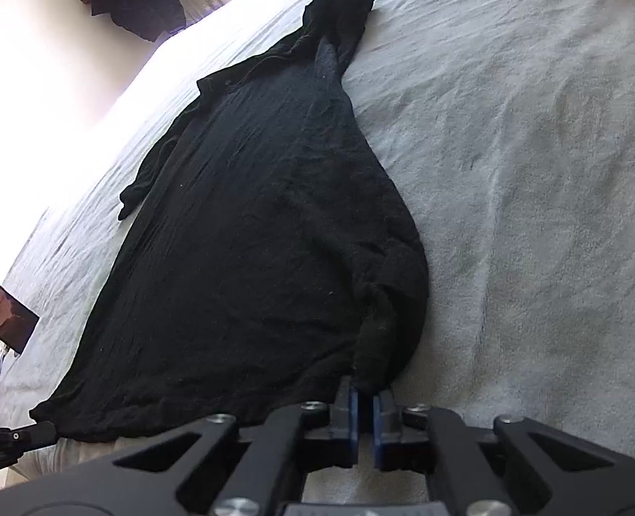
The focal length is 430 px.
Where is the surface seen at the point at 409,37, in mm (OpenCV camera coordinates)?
(81, -207, 356)

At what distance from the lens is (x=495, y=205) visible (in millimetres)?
184

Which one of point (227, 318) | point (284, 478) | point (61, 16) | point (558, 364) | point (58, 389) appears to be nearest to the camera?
point (284, 478)

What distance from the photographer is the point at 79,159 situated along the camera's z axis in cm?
132.3

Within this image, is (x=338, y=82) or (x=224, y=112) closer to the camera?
(x=338, y=82)

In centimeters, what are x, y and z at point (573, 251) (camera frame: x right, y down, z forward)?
(10.0, -0.4, 14.7)

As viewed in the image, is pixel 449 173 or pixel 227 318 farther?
pixel 227 318

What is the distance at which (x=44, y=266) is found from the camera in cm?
77.5

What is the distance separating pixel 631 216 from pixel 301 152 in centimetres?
23.4

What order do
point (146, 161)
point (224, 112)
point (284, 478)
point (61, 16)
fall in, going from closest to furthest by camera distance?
1. point (284, 478)
2. point (224, 112)
3. point (146, 161)
4. point (61, 16)

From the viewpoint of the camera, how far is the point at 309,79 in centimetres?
40.9

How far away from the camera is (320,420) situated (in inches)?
3.97

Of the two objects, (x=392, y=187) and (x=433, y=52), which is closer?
(x=392, y=187)

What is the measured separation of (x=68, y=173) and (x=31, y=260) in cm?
51.5

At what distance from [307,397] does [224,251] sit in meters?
0.16

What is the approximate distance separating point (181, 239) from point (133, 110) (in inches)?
38.08

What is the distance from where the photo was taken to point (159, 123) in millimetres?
748

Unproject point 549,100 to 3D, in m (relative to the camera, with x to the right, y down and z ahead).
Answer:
(0.124, -0.089, 0.199)

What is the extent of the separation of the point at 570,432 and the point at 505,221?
9.7cm

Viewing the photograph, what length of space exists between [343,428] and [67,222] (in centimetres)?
95.5

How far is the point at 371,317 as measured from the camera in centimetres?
16.4

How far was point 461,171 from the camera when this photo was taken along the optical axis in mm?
211

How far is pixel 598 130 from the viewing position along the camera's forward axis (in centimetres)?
16.9
